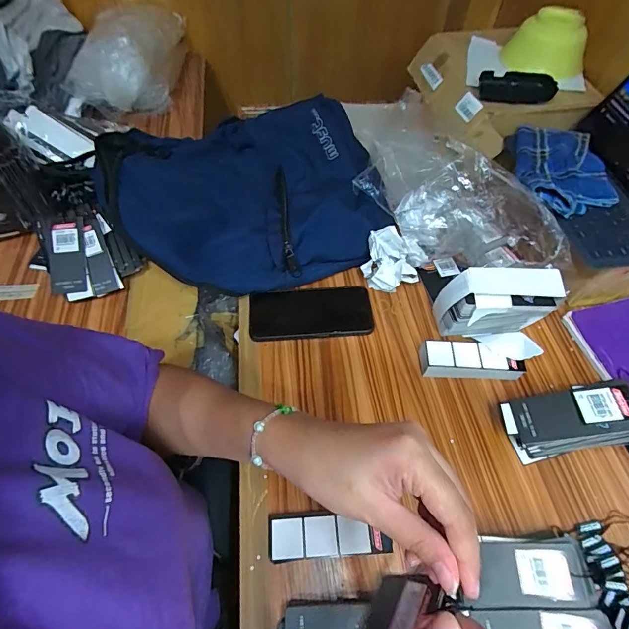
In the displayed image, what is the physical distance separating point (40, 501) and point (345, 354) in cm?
37.3

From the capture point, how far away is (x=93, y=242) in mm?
539

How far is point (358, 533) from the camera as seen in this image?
37.5 centimetres

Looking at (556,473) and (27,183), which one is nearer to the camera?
(556,473)

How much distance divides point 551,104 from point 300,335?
1.727 ft

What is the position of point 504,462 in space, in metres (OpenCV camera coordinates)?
(0.222, 0.173, 0.443)

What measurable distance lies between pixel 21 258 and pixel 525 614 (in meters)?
0.776

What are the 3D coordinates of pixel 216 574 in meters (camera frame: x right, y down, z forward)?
(-0.119, 0.317, 0.458)

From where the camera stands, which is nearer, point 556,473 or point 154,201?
point 556,473

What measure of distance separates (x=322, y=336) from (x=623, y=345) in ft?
1.335

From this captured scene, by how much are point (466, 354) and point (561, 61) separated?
534 millimetres

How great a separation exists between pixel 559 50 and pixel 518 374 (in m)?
0.546

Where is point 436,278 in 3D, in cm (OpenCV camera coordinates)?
(19.2, -5.7, 59.3)

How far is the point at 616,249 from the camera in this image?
1.551ft

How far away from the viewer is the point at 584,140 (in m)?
0.573

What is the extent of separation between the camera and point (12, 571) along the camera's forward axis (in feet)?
0.565

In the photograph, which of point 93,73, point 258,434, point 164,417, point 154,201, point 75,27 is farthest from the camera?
point 75,27

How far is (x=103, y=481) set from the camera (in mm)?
229

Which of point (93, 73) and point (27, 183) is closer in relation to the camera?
point (27, 183)

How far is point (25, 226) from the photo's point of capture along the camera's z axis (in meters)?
0.581

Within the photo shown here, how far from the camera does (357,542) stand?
1.221 feet

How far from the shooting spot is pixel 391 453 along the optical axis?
0.204m

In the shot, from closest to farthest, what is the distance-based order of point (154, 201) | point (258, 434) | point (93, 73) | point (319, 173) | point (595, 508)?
point (258, 434), point (595, 508), point (154, 201), point (319, 173), point (93, 73)
